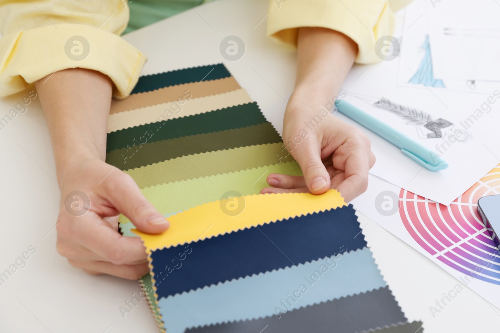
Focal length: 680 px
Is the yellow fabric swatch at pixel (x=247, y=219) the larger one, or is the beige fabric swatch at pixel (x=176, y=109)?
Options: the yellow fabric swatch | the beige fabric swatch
the yellow fabric swatch
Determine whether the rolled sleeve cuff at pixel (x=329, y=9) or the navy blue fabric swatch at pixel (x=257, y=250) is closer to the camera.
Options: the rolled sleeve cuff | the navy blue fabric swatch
the navy blue fabric swatch
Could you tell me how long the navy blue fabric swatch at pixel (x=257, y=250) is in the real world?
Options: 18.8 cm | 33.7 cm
18.8 cm
